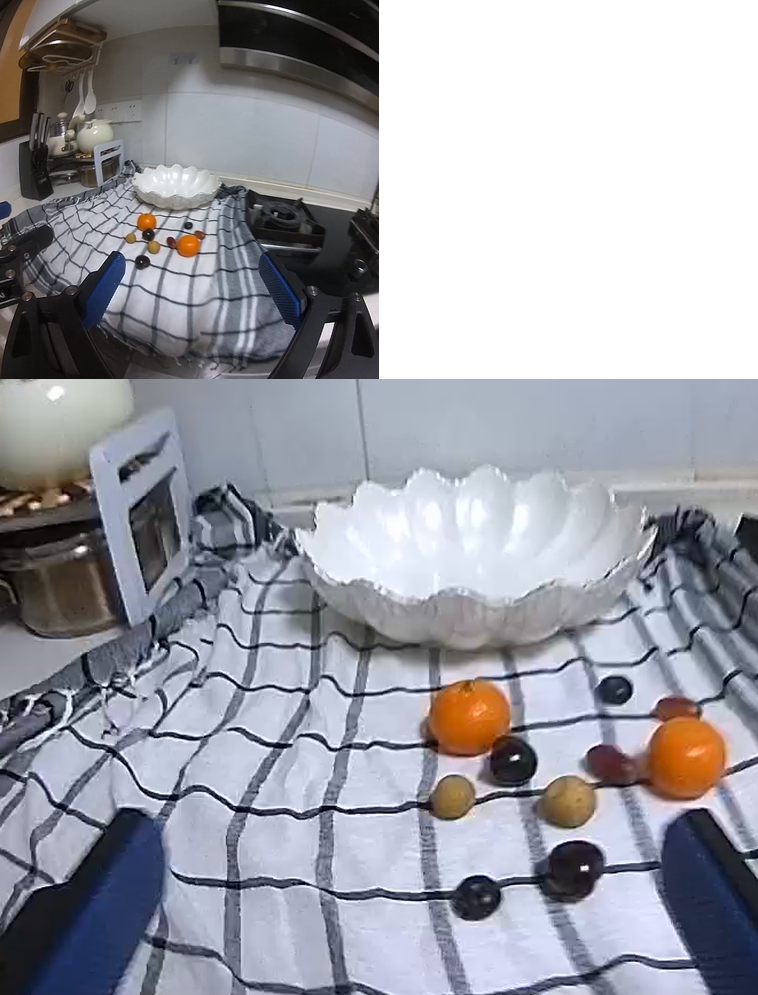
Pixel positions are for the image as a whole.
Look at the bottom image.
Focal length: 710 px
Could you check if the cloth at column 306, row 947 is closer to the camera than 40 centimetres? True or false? true
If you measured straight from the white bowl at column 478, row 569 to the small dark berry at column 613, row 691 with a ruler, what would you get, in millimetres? 229 millimetres
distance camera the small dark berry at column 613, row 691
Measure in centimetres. 43.6 centimetres
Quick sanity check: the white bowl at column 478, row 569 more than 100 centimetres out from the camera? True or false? false
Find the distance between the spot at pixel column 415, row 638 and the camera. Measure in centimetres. 49.3 centimetres
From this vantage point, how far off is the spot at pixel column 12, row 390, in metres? 0.504 metres
